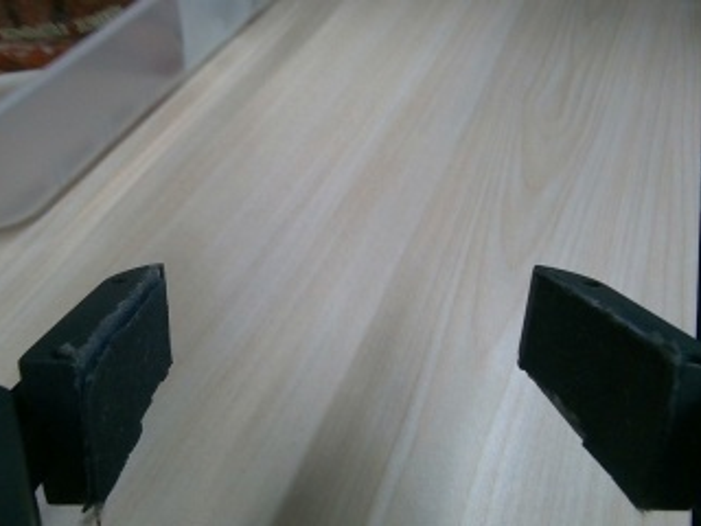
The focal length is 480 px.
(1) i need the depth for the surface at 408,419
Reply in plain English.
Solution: From the viewpoint of this photo, the surface at 408,419 is 147mm away.
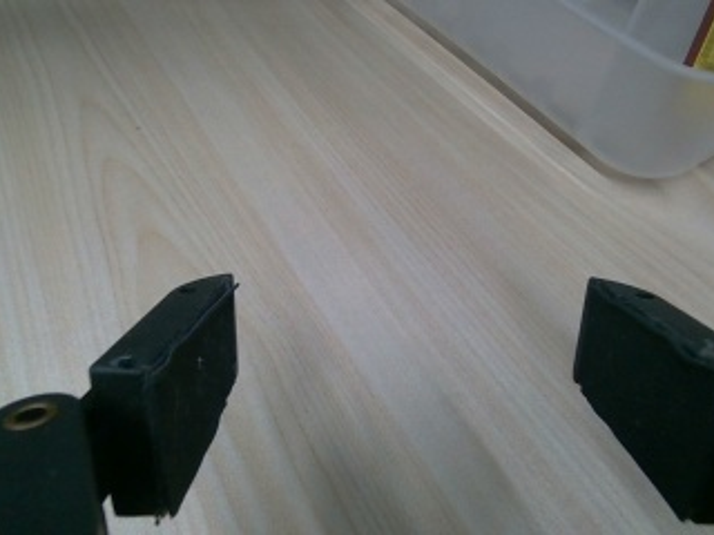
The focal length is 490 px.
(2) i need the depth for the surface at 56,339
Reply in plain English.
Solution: From the viewpoint of this photo, the surface at 56,339 is 146mm away.
